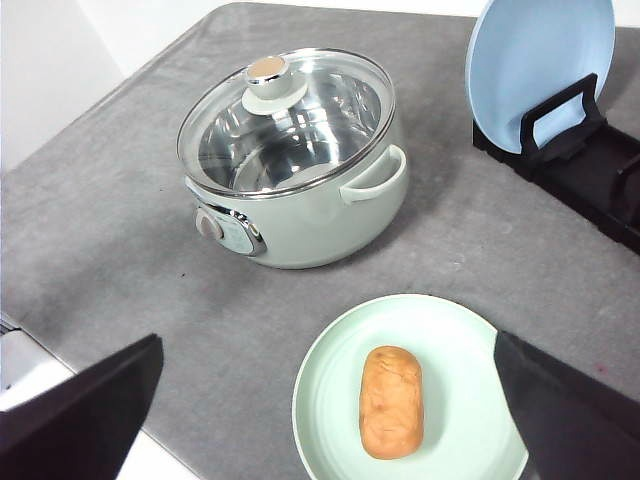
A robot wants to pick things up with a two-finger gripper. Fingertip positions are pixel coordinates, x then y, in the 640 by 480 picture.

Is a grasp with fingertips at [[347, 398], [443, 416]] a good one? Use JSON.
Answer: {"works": true}

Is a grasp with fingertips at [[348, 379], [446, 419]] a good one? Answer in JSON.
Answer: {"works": true}

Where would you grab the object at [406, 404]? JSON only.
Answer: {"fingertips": [[351, 402], [437, 405]]}

